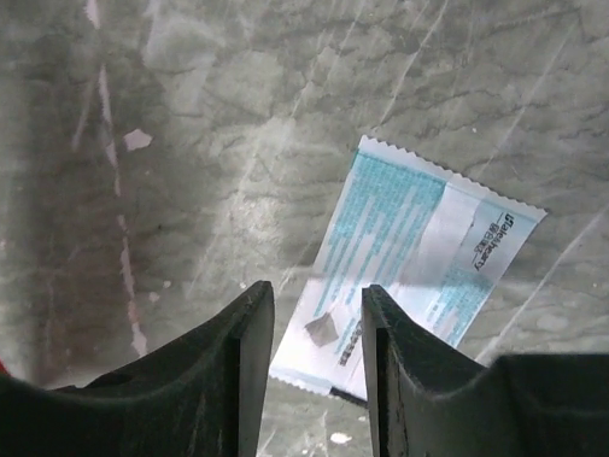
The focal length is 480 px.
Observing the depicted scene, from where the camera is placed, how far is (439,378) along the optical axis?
0.07 meters

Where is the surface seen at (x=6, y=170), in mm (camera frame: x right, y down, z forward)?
(-102, -20, 168)

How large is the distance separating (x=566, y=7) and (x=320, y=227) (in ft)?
0.30

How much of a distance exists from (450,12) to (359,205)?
2.40 inches

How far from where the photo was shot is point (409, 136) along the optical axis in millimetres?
140

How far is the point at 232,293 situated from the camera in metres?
0.17

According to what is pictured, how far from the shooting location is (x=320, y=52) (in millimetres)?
134

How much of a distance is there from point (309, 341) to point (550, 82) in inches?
4.65

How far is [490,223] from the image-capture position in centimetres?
14.7

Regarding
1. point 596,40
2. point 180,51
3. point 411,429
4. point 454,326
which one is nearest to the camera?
point 411,429

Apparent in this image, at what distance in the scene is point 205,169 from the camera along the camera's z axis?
0.509ft

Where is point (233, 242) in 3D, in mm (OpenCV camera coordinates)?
(-24, 5, 165)

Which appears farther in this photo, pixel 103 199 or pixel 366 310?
pixel 103 199

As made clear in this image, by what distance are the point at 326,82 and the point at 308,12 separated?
0.02 meters

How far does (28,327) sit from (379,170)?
0.514 ft

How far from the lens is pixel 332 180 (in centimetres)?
15.0

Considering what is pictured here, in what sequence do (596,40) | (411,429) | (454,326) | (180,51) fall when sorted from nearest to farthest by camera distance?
(411,429) → (596,40) → (180,51) → (454,326)

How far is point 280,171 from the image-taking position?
15.1 centimetres

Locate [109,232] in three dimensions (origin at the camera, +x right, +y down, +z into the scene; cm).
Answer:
(-6.9, 0.1, 17.2)

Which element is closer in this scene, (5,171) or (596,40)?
(596,40)

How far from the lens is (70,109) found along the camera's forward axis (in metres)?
0.15

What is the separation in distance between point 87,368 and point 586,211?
199mm
